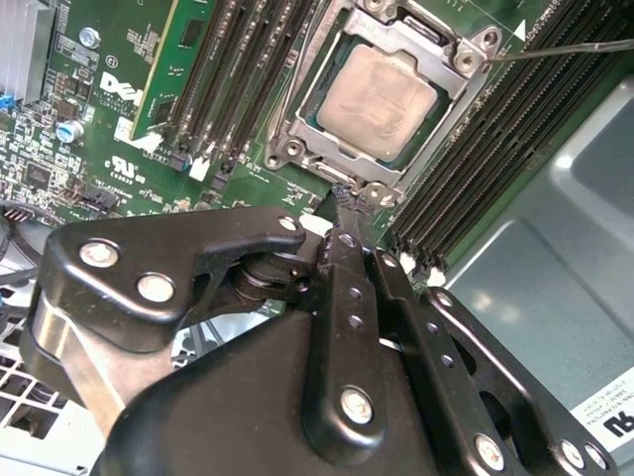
**Question:** Depth estimate for the spot at 316,145, please.
**Answer:** 18.3 centimeters

**Question:** Pick the nearer of the spot at 425,176 and the spot at 264,235.
**Answer:** the spot at 264,235

**Question:** How far does the spot at 170,45 lie from the point of view of this shot?
**Answer:** 14.1 centimeters

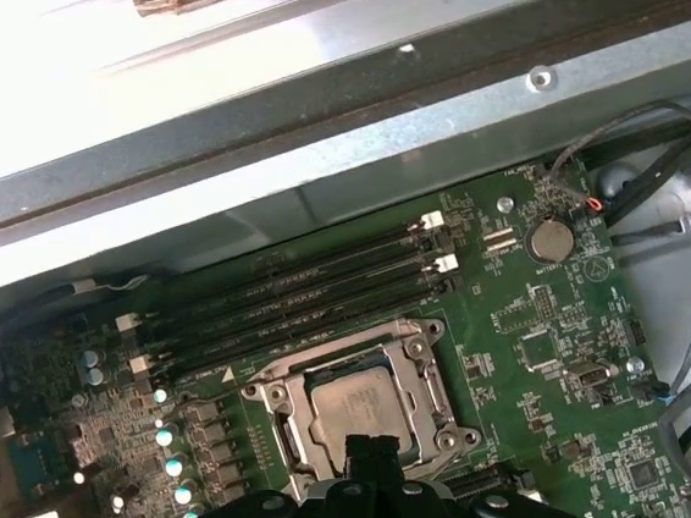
**Question:** Depth estimate for the spot at 291,54, please.
**Answer:** 26.6 centimeters

**Question:** Pick the nearer of the spot at 441,103 and the spot at 618,138.
**Answer:** the spot at 441,103

**Question:** How far does the spot at 247,105 lie from the point of view of this shot?
**Answer:** 8.7 centimeters

